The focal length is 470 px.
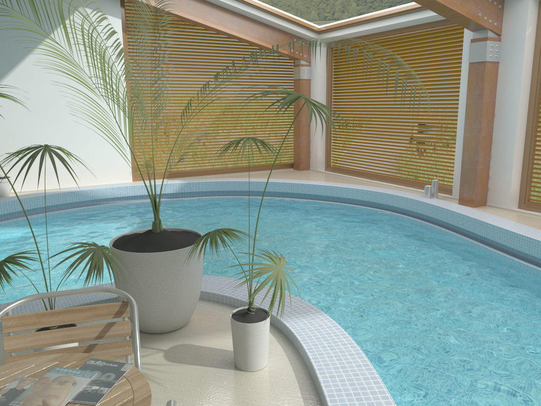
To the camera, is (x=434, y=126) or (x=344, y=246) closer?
(x=344, y=246)

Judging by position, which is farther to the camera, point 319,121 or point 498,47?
point 319,121

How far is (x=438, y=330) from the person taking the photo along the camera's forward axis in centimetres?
390

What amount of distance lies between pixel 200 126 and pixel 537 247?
13633 mm

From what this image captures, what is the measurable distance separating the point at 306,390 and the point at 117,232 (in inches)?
200

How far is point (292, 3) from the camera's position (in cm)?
1576

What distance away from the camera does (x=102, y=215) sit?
26.5 ft

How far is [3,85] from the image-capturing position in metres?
8.47

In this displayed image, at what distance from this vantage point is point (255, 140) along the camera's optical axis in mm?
2895

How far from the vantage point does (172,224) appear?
24.4 ft

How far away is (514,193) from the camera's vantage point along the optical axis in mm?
7120

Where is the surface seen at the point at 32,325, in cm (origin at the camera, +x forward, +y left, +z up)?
(212, 108, -56)

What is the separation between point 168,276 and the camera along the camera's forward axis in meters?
3.14

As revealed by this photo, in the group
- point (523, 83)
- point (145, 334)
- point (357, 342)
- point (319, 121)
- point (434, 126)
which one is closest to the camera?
point (145, 334)

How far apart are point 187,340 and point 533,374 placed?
7.92ft

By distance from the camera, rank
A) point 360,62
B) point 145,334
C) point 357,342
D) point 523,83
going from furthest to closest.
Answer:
point 360,62
point 523,83
point 357,342
point 145,334

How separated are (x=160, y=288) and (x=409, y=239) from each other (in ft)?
14.2

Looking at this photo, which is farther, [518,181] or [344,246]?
[518,181]

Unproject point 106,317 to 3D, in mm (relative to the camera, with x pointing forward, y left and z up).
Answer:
(2215, 773, -541)

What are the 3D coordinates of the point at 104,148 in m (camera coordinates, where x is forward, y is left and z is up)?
(9.51, 3.37, 1.10)

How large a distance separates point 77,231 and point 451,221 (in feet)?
18.2

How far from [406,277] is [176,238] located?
2856 millimetres

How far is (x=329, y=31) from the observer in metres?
10.4
